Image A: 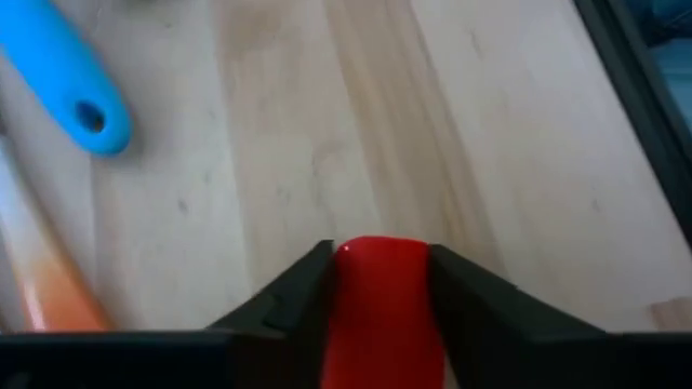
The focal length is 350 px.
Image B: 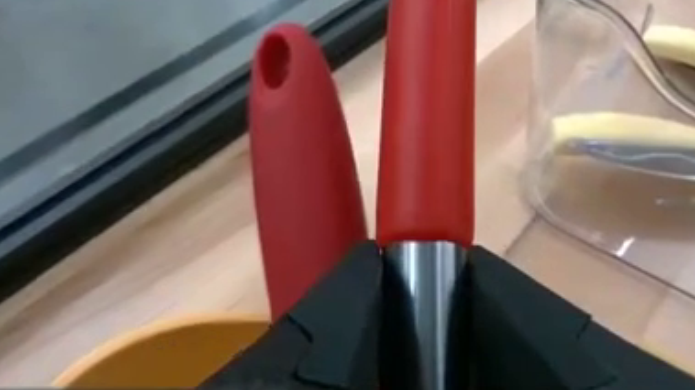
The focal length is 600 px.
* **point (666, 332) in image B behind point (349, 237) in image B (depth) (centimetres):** 9.8
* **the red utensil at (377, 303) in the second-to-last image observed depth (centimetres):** 9.2
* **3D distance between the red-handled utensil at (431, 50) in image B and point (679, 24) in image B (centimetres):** 28.7
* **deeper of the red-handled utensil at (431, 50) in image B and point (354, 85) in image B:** point (354, 85) in image B
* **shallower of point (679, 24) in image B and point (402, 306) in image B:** point (402, 306) in image B
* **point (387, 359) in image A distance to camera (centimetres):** 9.0
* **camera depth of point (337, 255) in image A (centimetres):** 9.5
